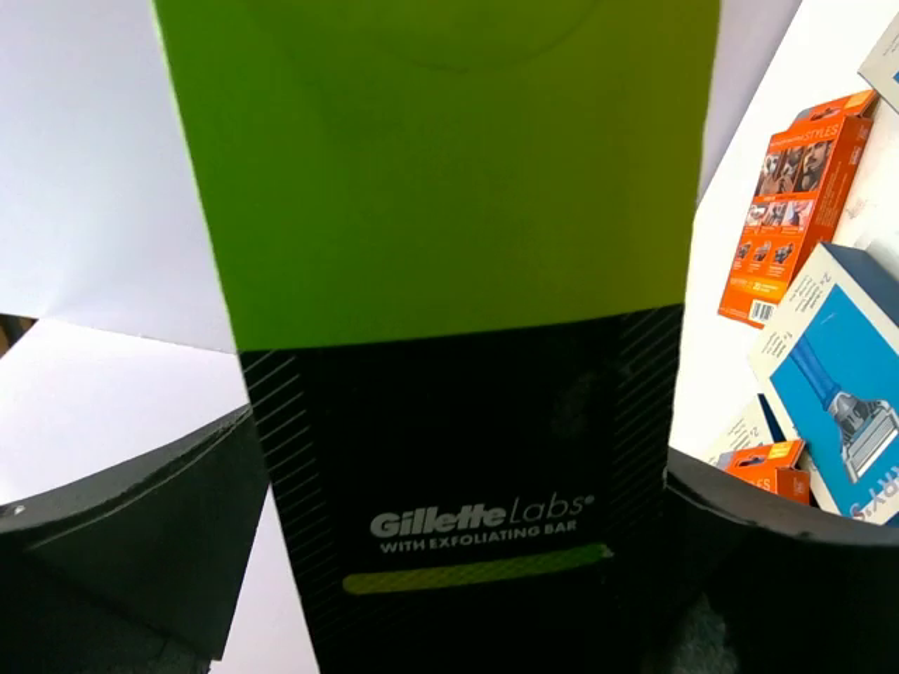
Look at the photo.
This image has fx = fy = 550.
Question: Annotating this image, I draw a line starting at the orange pack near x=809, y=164 and ending at the gripper. Does it head left or right?
Answer: left

Question: A crop window starts centred on the image; to bring it closer to the orange pack, should it slide right or left?
Answer: right

